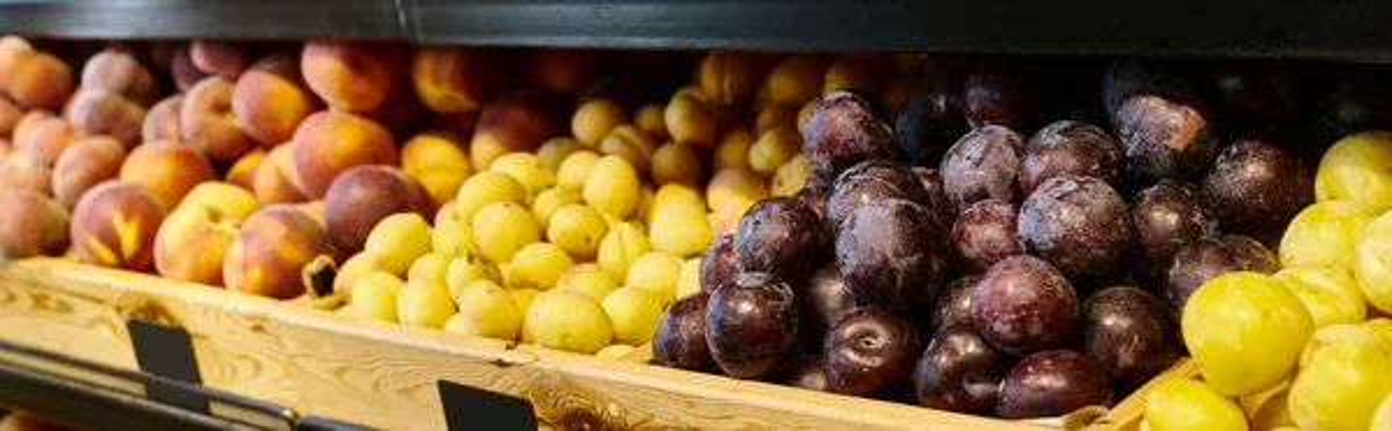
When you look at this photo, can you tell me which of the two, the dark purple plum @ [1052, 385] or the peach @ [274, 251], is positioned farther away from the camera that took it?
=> the peach
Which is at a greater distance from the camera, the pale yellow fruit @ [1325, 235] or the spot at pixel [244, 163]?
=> the spot at pixel [244, 163]
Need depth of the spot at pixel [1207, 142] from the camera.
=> roughly 1.03 meters
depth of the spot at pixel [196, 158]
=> roughly 1.64 meters
